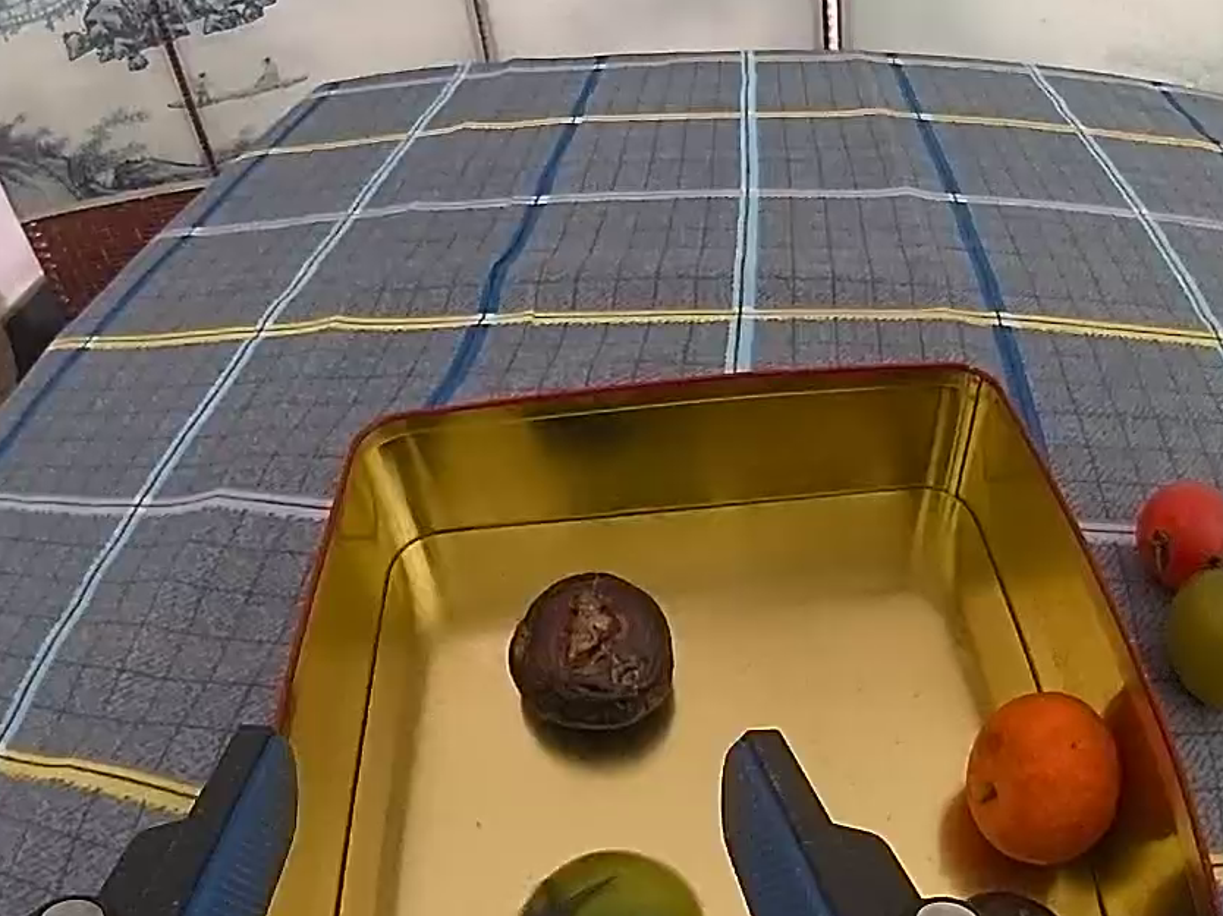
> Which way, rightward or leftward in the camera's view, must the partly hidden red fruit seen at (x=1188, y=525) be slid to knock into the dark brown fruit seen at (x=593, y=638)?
Leftward.
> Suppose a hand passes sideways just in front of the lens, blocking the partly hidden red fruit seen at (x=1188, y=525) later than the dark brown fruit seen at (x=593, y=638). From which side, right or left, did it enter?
Left.
